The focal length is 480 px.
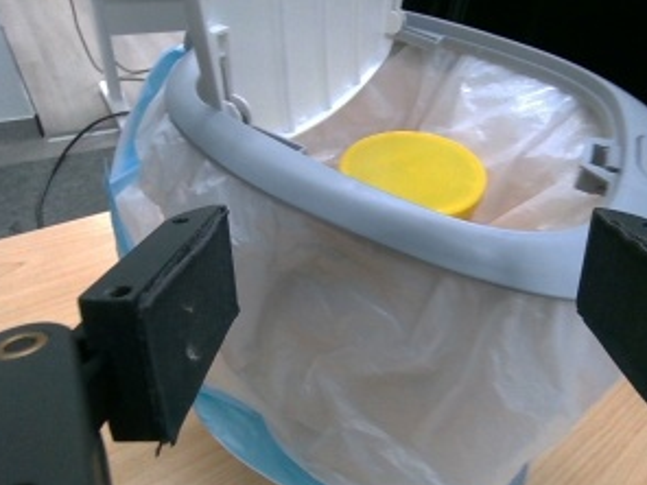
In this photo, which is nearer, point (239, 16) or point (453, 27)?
point (239, 16)

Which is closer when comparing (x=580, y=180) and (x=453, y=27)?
(x=580, y=180)

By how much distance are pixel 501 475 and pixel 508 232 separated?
112 mm

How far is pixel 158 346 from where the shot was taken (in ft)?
0.246

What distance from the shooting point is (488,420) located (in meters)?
0.163

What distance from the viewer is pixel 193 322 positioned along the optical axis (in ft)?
0.282

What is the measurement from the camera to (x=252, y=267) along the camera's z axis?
166 mm

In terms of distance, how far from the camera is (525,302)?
0.435 feet

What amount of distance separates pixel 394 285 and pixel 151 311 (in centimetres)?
8.5

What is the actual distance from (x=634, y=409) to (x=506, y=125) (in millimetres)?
285

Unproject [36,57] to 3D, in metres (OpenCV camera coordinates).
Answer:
(-1.141, -0.741, 2.033)

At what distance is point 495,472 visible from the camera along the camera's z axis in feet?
0.593

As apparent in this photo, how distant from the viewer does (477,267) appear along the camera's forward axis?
0.409ft

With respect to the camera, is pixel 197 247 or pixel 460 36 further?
pixel 460 36

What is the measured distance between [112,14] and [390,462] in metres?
1.813

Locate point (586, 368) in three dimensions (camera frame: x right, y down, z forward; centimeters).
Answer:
(8.8, 4.2, 14.9)

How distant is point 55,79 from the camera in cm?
192.5
